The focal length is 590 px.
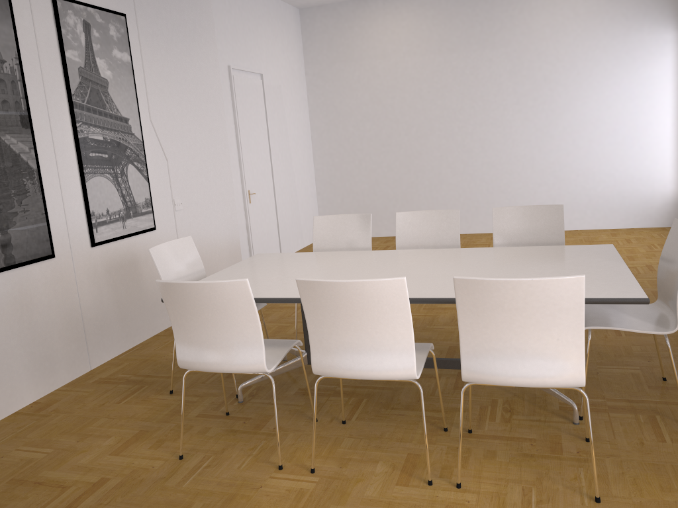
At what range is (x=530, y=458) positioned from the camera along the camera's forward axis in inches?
104

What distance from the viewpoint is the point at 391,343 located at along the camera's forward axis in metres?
2.47

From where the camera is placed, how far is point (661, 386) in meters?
3.23

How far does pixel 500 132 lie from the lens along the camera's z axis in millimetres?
8221

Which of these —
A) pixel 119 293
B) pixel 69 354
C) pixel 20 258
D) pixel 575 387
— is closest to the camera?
pixel 575 387

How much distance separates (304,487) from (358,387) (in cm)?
106

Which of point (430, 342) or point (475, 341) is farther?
point (430, 342)

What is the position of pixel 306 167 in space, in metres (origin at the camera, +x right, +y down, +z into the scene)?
(-0.49, -1.13, 8.90)

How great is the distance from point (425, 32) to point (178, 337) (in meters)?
6.75

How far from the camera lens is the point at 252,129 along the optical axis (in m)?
7.17

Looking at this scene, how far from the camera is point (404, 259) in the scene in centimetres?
367

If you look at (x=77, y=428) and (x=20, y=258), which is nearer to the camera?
(x=77, y=428)

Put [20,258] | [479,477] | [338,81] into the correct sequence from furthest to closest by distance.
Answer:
[338,81], [20,258], [479,477]

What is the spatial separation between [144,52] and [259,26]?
9.33 feet

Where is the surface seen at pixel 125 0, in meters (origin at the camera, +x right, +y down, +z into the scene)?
(-1.74, -1.96, 4.78)

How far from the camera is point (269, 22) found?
7777 mm

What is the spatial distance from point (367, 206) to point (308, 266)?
540cm

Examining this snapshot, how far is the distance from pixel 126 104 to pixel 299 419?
2.97 meters

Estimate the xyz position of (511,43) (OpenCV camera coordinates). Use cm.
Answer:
(234, -270, 797)

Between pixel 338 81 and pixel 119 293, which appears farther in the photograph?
pixel 338 81

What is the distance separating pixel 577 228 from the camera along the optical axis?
26.7 feet

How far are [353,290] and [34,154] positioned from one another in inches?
104

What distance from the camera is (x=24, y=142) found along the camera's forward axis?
12.4 ft
